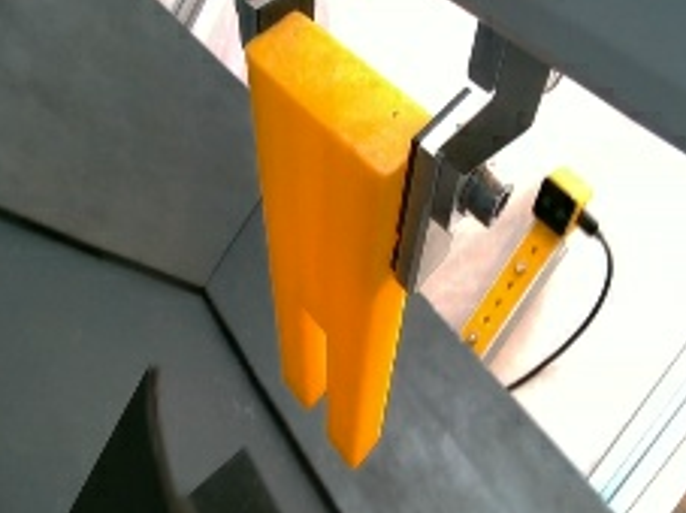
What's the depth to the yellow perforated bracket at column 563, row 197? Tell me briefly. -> Roughly 49.2 centimetres from the viewpoint.
